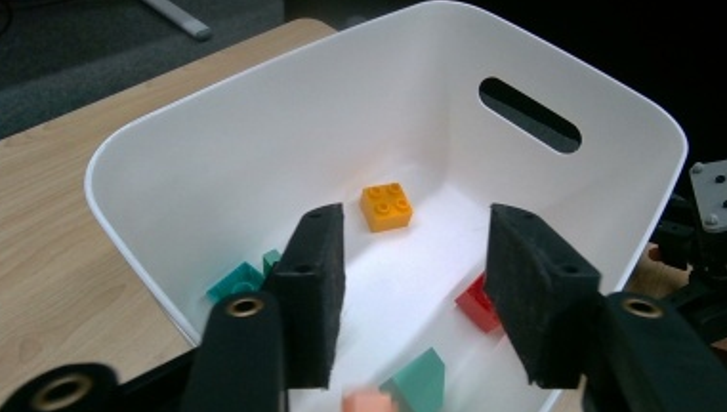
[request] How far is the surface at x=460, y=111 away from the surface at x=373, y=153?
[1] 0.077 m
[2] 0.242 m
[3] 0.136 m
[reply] 1
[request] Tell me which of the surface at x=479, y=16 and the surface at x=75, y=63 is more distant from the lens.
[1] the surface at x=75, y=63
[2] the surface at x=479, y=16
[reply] 1
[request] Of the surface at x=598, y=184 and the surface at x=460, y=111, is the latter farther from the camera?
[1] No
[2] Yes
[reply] 2
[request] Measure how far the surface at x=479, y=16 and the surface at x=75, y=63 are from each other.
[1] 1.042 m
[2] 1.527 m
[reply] 2
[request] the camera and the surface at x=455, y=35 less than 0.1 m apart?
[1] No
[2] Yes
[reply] 1
